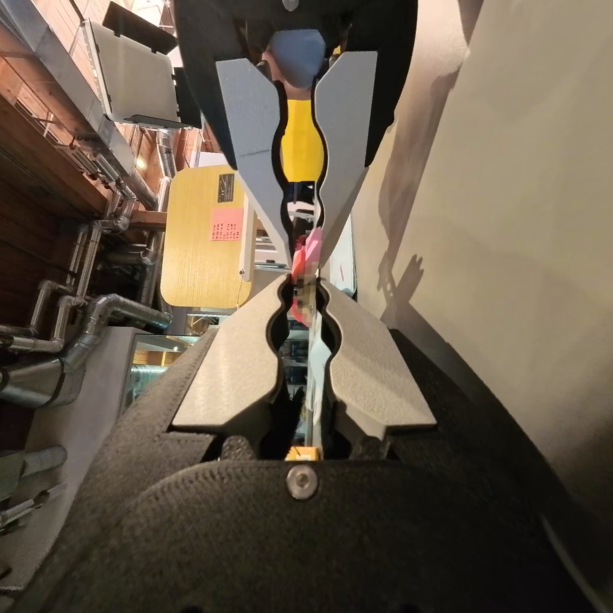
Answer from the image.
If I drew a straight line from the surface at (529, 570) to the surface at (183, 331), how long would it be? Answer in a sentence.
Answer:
The surface at (529, 570) and the surface at (183, 331) sit about 4.435 m from each other.
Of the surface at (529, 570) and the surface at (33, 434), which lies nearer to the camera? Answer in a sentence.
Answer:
Between the surface at (529, 570) and the surface at (33, 434), the one closer to the camera is the surface at (529, 570).
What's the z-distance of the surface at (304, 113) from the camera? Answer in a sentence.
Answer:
The camera depth at the surface at (304, 113) is 0.453 m.
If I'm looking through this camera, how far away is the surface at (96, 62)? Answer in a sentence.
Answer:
The camera depth at the surface at (96, 62) is 0.669 m.
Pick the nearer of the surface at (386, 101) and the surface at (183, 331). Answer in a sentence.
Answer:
Out of the surface at (386, 101) and the surface at (183, 331), closest to the camera is the surface at (386, 101).
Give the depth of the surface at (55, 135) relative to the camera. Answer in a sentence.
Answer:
The estimated depth of the surface at (55, 135) from the camera is 2.825 m.
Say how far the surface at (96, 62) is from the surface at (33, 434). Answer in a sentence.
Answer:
The distance separating the surface at (96, 62) and the surface at (33, 434) is roughly 3.269 m.
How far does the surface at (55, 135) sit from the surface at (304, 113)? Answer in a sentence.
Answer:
Measured point to point, the surface at (304, 113) and the surface at (55, 135) are 3.946 m apart.
